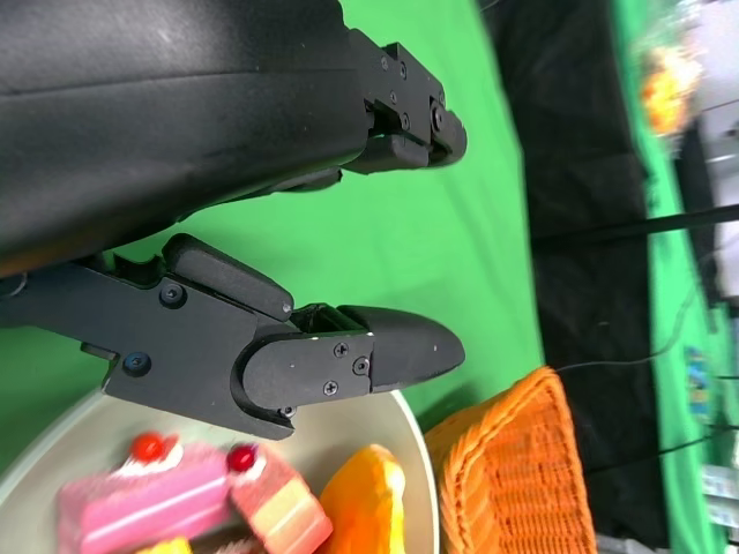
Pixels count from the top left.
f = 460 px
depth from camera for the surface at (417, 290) I'd say 40.3 centimetres.
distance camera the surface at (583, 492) 41.2 centimetres.
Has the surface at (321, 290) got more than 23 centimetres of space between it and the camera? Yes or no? Yes
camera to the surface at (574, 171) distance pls Its depth is about 77.5 centimetres.
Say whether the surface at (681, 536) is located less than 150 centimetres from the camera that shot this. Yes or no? Yes
